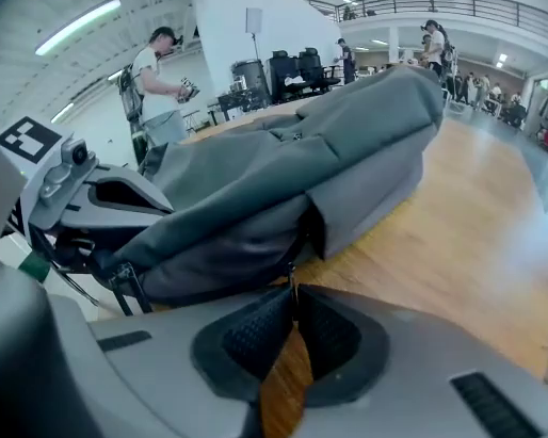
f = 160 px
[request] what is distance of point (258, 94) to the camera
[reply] 1.5 m.
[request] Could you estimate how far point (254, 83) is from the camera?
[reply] 2.5 m.
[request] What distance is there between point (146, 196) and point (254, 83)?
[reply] 3.4 m.
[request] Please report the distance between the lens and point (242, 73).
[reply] 2.3 m.
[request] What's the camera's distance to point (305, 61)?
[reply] 2.4 m.
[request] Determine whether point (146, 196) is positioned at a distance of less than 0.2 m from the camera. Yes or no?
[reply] Yes.
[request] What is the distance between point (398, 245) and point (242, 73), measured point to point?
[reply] 3.6 m.
